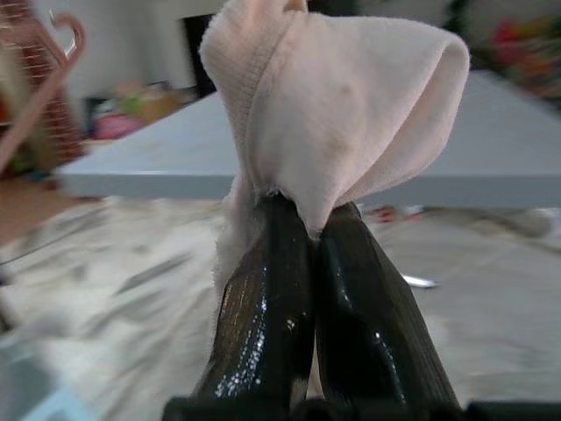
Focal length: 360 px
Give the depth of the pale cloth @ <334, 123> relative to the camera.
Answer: The depth is 7.1 centimeters.
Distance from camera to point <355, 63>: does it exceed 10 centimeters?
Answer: No.
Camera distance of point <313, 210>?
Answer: Estimated at 7.0 centimeters.
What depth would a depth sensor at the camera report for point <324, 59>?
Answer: About 7.5 centimeters.
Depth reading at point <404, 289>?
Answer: It's about 6.3 centimeters away.
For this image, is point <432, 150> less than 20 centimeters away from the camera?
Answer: Yes.
